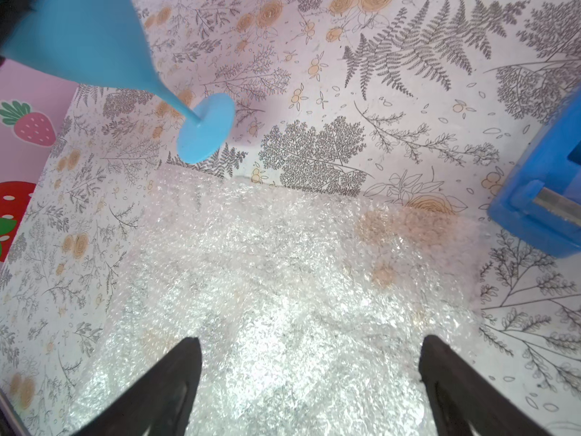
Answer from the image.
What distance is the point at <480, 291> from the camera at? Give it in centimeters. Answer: It's 16.4 cm away.
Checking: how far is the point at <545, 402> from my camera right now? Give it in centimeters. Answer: That's 13.8 cm.
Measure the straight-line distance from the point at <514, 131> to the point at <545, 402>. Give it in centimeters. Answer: Looks like 17.1 cm.
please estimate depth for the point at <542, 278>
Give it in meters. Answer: The point at <542, 278> sits about 0.150 m away.
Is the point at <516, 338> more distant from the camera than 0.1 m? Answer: Yes.
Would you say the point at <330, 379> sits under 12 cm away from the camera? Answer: No.
